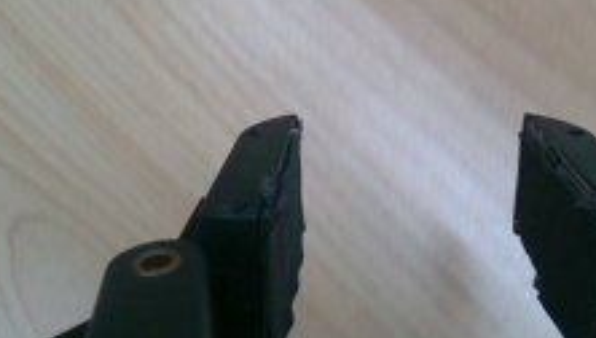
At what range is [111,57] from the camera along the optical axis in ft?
0.57

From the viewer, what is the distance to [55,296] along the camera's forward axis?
0.518 ft

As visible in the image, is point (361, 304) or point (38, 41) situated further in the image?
point (38, 41)

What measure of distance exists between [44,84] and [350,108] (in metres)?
0.09

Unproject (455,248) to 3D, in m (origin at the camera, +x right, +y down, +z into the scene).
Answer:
(0.040, 0.020, 0.147)

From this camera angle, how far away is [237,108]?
16.5 centimetres

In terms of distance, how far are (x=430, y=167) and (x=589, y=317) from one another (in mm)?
83

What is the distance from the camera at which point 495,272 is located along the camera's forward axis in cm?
14.4

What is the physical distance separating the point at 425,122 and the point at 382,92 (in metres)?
0.01

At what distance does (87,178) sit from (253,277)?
0.347 ft

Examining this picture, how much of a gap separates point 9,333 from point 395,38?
0.13m

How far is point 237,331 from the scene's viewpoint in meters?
0.08

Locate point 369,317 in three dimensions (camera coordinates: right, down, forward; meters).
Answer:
(0.018, 0.037, 0.146)

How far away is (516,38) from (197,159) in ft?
0.32

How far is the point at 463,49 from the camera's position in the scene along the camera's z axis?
0.528 feet

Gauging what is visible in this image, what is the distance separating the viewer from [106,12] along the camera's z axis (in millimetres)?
180

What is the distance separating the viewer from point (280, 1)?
0.17 meters

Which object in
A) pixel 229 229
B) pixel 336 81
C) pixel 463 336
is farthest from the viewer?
pixel 336 81

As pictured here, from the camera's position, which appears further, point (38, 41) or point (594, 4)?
point (38, 41)

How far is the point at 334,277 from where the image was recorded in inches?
5.88

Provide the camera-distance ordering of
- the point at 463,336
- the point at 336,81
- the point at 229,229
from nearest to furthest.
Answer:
the point at 229,229
the point at 463,336
the point at 336,81

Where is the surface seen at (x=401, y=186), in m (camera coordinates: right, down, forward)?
(0.028, 0.005, 0.153)

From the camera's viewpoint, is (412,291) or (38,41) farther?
(38,41)
